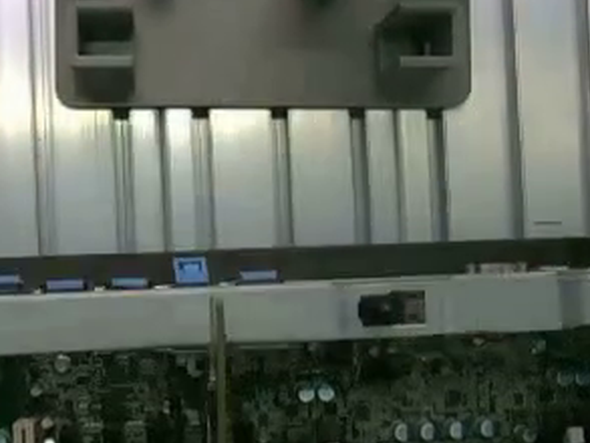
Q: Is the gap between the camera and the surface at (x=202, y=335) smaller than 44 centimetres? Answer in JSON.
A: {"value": true}
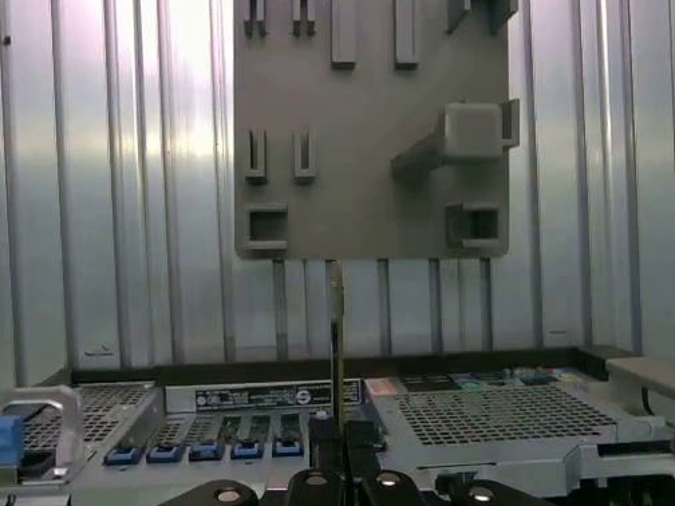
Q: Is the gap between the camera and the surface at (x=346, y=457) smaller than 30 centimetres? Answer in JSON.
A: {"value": true}
